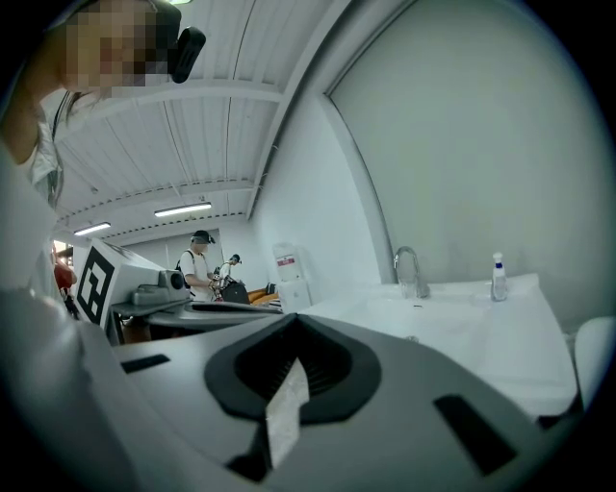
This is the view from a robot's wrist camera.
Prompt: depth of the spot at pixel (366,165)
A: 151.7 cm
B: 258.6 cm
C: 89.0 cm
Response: C

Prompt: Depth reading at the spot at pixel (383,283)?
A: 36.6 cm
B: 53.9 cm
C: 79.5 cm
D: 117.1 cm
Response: C

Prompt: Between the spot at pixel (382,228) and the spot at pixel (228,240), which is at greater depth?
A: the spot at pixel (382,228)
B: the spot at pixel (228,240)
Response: B

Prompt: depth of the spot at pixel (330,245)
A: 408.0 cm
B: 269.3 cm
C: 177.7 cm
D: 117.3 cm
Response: D

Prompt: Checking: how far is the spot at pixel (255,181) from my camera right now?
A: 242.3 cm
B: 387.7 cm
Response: A

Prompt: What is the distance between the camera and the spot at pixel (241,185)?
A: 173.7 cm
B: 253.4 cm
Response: B

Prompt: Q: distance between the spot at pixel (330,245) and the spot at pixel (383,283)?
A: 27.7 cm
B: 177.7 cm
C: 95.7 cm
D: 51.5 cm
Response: D

